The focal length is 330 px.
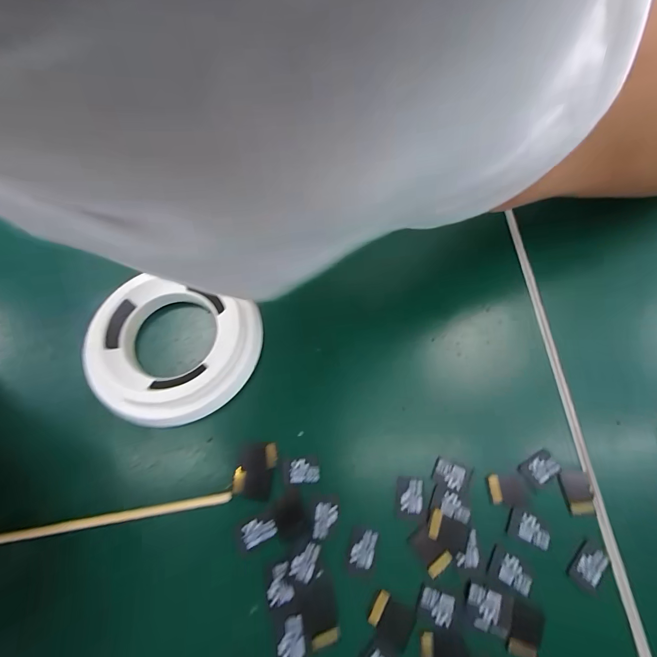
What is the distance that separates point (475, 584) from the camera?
11.2 centimetres

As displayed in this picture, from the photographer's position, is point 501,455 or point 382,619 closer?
point 382,619

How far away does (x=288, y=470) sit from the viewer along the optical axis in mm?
126

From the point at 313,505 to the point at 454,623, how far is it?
2.32 inches

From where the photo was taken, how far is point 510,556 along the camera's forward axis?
11.6 cm

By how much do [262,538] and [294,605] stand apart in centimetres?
2.3

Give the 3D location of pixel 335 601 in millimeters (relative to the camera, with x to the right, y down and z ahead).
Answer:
(2, 92, 110)

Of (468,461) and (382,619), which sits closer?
(382,619)

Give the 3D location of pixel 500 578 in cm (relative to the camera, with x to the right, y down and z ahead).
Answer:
(6.0, 8.7, 11.4)

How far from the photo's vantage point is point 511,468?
0.419 ft

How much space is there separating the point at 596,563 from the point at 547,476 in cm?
3.0

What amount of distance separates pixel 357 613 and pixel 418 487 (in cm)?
4.5

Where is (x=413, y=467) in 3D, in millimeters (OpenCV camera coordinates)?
(33, 55, 129)

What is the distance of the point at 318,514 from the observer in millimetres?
120

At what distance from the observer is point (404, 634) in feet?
0.35

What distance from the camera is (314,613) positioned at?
4.31 inches

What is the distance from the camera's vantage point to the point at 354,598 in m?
0.11

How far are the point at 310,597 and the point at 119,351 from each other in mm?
118

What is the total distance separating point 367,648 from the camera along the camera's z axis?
106 millimetres

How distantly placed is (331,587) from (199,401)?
0.08 m
